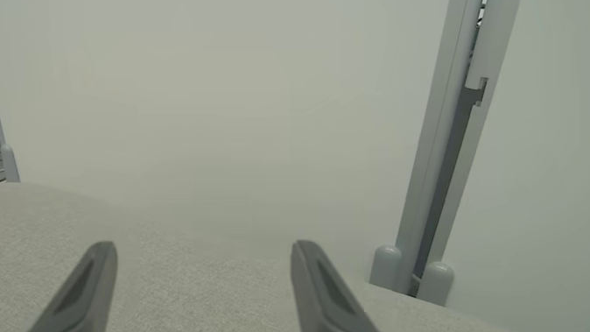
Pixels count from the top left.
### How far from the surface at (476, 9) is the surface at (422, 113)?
About 5.2 inches apart.

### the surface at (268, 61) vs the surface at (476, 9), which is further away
The surface at (268, 61).

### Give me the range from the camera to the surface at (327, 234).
Looks like 29.4 inches.

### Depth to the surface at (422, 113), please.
Close to 25.1 inches.

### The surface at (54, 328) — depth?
Approximately 2.6 inches.

